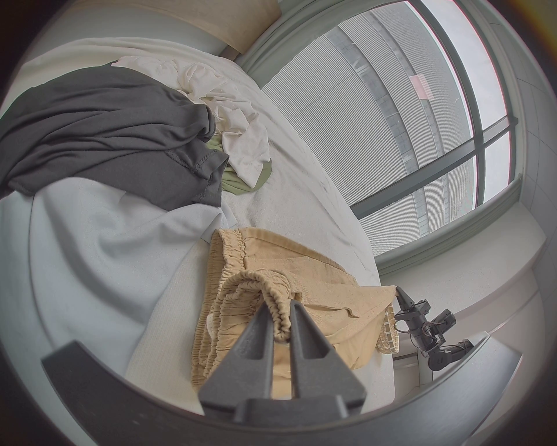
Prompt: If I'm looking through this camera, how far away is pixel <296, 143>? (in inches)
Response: 27.5 in.

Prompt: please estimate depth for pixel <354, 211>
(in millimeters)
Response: 1364 mm.

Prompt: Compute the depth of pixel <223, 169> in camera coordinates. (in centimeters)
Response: 18.3 cm.

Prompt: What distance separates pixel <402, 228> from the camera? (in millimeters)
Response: 1346 mm.

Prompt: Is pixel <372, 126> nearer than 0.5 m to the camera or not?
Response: No.

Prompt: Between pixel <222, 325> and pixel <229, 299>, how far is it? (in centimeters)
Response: 1.9 cm.

